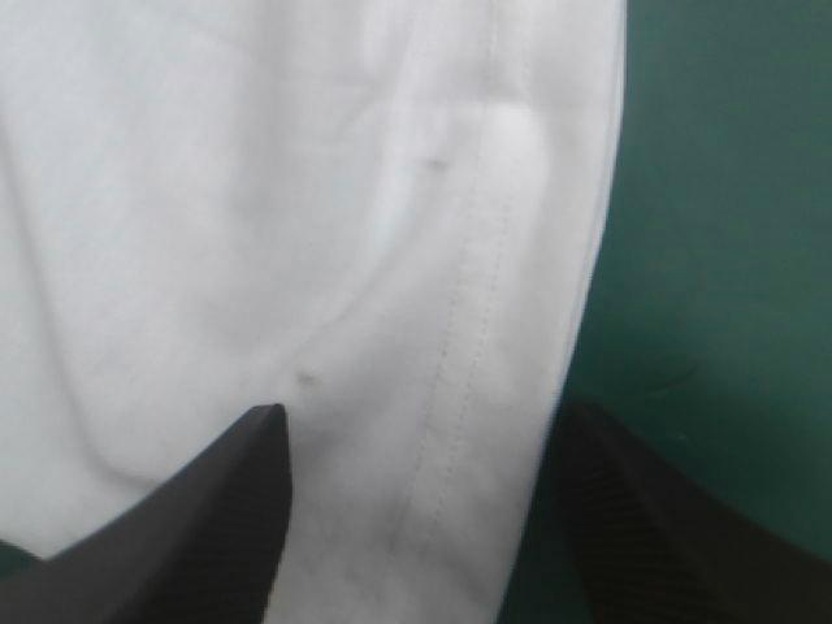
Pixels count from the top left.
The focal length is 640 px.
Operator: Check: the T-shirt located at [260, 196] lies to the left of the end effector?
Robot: yep
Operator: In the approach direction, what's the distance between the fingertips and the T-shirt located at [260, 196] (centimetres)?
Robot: 2.3
